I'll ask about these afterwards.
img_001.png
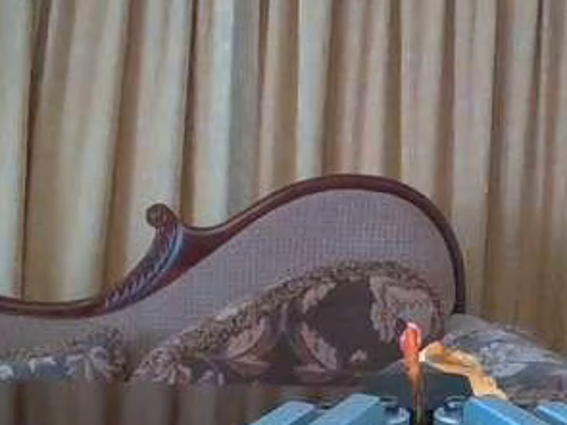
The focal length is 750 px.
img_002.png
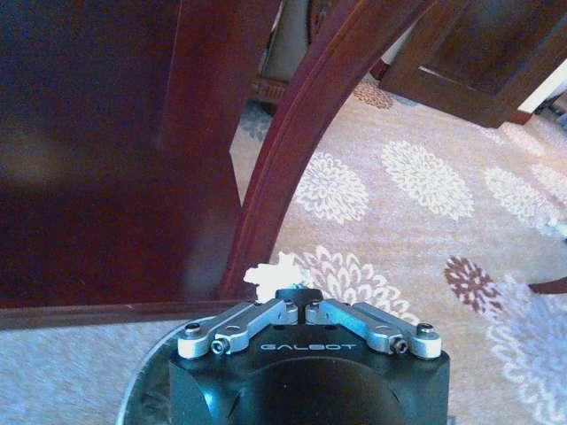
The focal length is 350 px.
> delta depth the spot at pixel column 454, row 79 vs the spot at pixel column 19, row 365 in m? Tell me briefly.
About 1.32 m.
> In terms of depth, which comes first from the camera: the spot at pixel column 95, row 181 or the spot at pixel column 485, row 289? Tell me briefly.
The spot at pixel column 95, row 181 is closest.
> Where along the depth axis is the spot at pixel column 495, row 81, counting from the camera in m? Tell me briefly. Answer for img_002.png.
Maybe 1.87 m.
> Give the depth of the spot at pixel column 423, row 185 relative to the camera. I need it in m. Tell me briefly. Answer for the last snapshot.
About 1.37 m from the camera.
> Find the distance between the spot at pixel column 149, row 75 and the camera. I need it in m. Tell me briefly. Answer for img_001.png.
It's about 2.52 m away.
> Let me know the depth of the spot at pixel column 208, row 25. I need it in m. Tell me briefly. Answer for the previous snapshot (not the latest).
2.51 m.
